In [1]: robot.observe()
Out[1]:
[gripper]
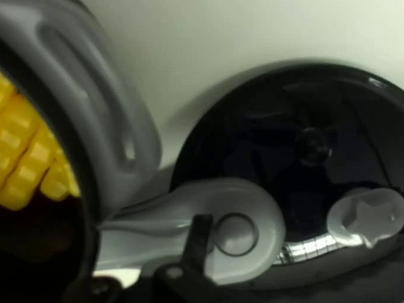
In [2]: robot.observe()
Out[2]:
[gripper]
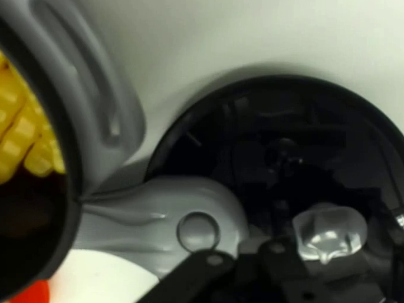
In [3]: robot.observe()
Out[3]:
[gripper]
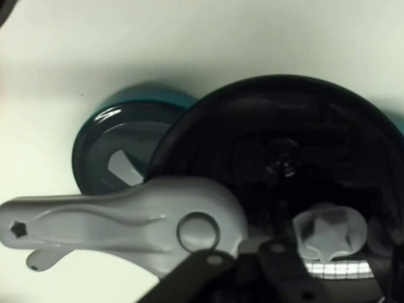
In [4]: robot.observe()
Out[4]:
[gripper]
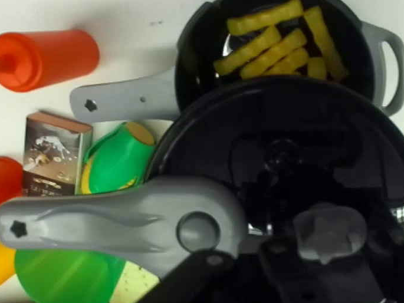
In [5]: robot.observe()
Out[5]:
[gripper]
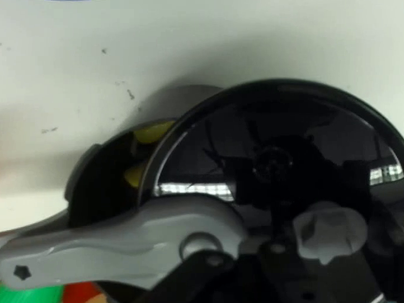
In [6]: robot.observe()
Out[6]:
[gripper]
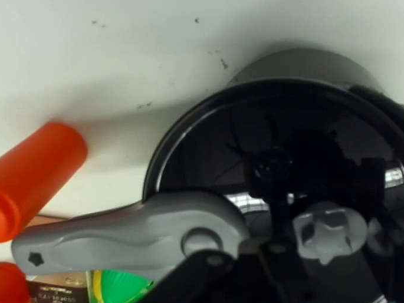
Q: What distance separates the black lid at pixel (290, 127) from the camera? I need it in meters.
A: Depth: 0.178 m.
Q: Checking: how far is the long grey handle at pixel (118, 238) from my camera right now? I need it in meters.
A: Approximately 0.180 m.
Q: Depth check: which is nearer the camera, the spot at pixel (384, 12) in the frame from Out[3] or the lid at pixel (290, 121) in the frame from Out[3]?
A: The closer one is the lid at pixel (290, 121) in the frame from Out[3].
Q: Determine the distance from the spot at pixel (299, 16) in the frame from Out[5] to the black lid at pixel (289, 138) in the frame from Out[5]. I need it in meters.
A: Straight line: 0.094 m.
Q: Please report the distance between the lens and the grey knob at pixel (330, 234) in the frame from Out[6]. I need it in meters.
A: 0.153 m or so.
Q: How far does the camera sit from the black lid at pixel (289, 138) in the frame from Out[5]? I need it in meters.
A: Somewhere near 0.178 m.
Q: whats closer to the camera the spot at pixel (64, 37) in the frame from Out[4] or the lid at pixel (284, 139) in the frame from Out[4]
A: The lid at pixel (284, 139) in the frame from Out[4] is nearer.
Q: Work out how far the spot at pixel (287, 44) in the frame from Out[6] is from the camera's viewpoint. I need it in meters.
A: Roughly 0.244 m.
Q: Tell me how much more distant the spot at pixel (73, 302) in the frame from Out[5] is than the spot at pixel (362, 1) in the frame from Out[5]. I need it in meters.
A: It's 0.054 m deeper.
